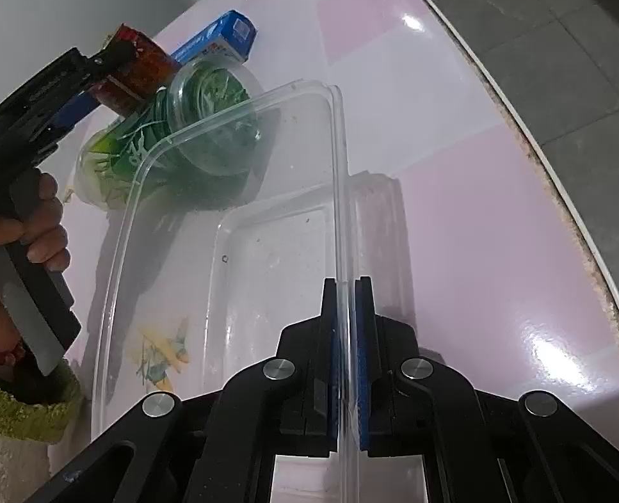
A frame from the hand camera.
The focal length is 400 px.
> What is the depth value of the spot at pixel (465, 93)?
159 millimeters
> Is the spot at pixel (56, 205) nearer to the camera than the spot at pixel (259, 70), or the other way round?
the spot at pixel (56, 205)
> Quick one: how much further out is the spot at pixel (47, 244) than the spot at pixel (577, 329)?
109 millimeters
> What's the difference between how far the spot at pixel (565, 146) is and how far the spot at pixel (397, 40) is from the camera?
360 millimeters
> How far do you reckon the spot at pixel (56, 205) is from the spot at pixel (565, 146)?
716 millimeters
